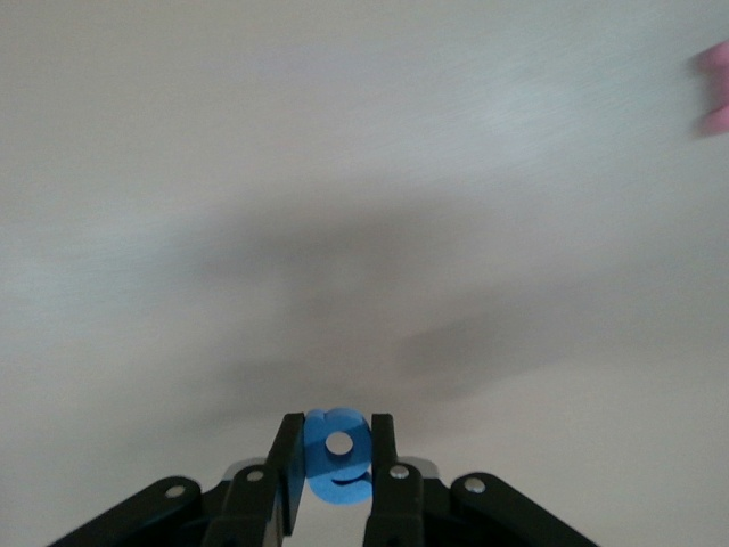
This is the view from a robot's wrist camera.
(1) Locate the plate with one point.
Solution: No plate in view, so I can't say.
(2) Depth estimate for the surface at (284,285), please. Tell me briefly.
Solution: It's roughly 204 millimetres from the lens.
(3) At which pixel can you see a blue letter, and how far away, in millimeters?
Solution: (338,457), 149 millimetres
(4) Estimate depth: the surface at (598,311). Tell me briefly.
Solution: That's 195 millimetres.
